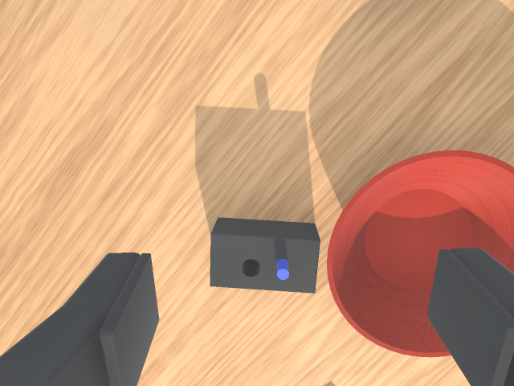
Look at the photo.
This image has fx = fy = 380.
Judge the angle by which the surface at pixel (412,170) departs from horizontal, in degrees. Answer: 52
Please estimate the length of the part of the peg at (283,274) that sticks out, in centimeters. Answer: 1.4
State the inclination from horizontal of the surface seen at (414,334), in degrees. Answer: 53
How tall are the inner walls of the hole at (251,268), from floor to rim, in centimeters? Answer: 1.3
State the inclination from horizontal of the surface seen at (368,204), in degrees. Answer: 51
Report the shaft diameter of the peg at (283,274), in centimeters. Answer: 0.7
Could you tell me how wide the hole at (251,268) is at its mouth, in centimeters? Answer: 1.2
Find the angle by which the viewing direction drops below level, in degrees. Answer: 75
